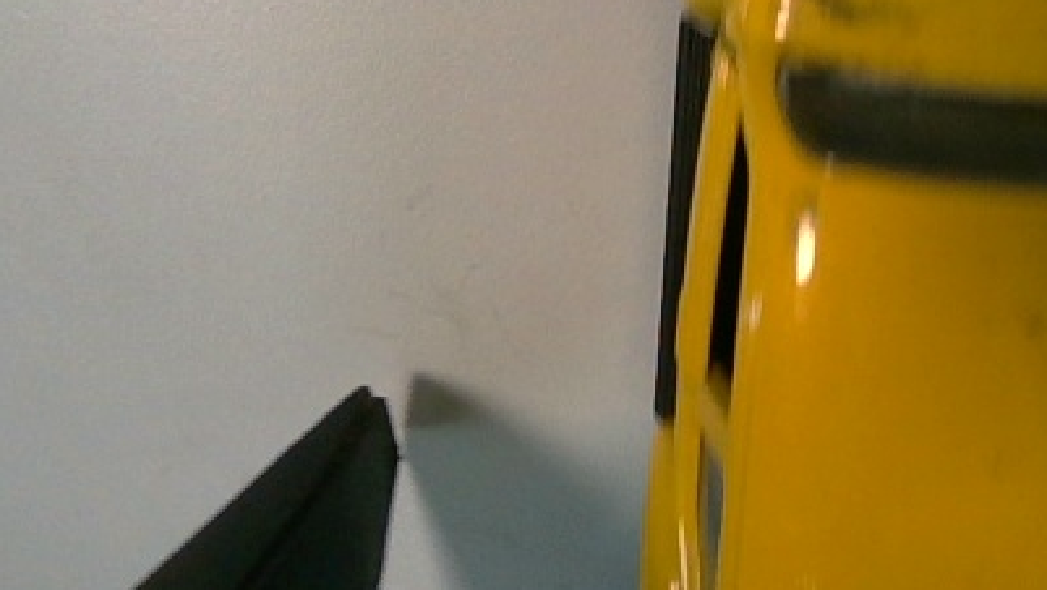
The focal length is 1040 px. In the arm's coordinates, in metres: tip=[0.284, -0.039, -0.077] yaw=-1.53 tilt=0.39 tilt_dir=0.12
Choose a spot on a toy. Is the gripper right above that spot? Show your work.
Toy: pixel (1001, 314)
Spot straight below the gripper: (745, 399)
Gap right in the image ≈ 0.015 m
Gap up in the image ≈ 0.017 m
Image right, in the arm's axes = (cos(yaw), sin(yaw)) = (cos(-1.53), sin(-1.53)) = (0.041, -0.999)
Image up, in the arm's axes = (-sin(yaw), cos(yaw)) = (0.999, 0.041)
Move = gap right × image right + gap up × image up = 0.015 × (0.041, -0.999) + 0.017 × (0.999, 0.041) = (0.018, -0.014) m
New position = tip + move = (0.284, -0.039) + (0.018, -0.014) = (0.302, -0.053) m
Length of the move = √(0.018² + (-0.014)²) = 0.023 m
Lined up (within 0.02 m)? 0.023 ≥ 0.02, so no
